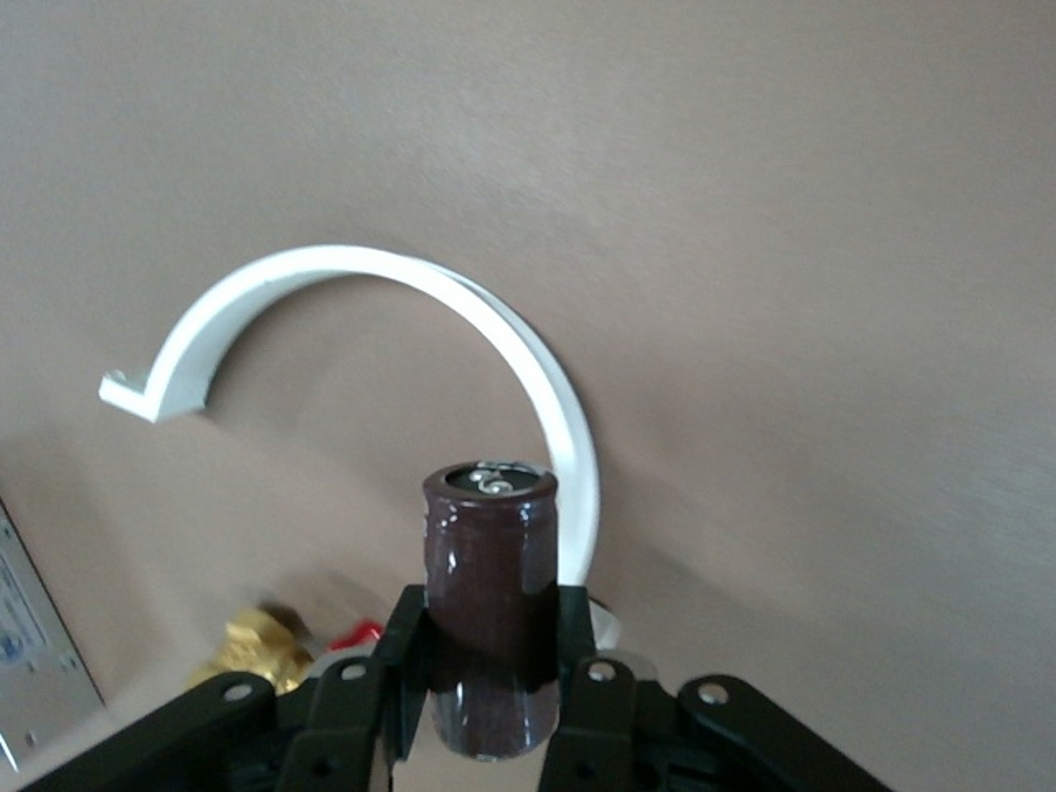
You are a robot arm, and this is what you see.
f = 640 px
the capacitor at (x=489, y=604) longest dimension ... 66 mm
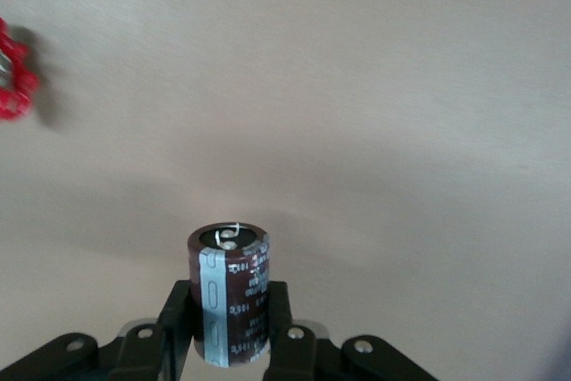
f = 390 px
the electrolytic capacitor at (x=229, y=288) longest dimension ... 53 mm
